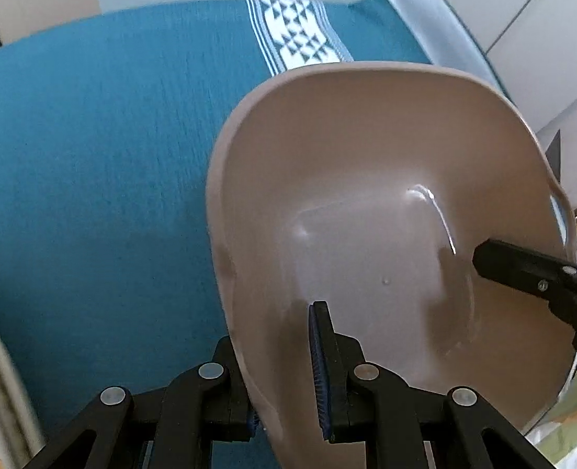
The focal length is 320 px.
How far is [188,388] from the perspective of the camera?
6.8cm

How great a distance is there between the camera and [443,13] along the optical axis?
0.187 meters

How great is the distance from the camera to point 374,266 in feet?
0.470

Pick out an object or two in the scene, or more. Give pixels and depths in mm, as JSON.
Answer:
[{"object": "beige basin", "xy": [373, 233], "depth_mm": 148}, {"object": "teal cloth", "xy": [105, 129], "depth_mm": 137}]

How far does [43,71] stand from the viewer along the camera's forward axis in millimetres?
140

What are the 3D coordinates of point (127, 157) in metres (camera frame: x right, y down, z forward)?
(-0.076, -0.037, 0.135)

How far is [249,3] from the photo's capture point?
0.659 feet

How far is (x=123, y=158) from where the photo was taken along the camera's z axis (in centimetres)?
13.5

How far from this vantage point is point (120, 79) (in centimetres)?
14.9

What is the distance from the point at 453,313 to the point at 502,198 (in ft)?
0.212

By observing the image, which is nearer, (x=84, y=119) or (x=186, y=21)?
(x=84, y=119)

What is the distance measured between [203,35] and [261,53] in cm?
4.2

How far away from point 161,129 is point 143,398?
0.404ft

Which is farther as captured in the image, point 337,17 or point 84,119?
point 337,17

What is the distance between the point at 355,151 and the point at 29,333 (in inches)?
6.86

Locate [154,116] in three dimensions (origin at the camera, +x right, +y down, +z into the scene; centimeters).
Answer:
(-6.8, -6.0, 14.5)

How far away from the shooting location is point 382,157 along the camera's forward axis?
0.471 ft
